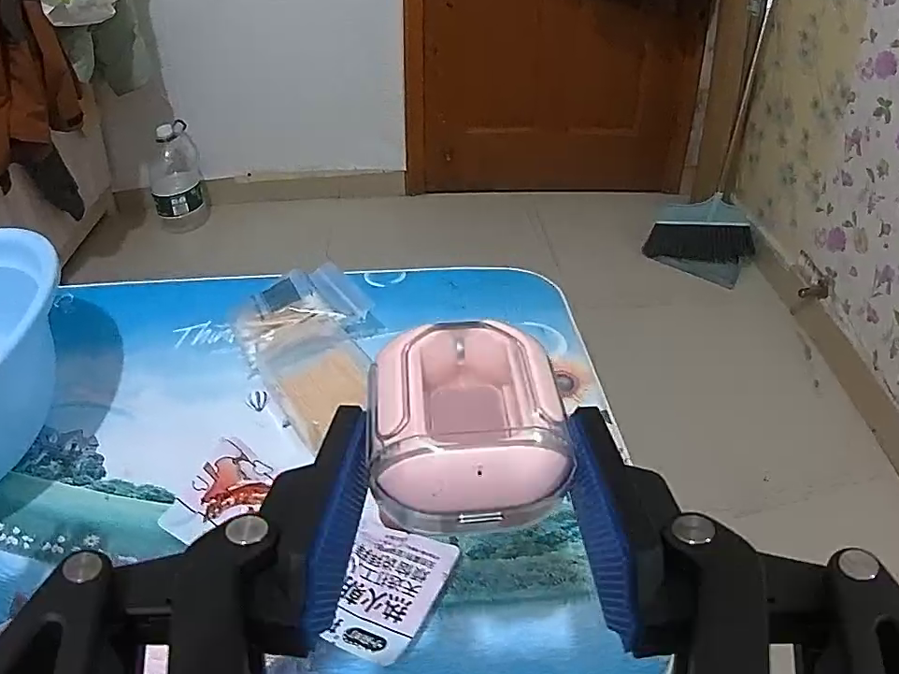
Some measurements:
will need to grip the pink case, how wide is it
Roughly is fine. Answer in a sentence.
The breadth of the pink case is about 4 centimetres.
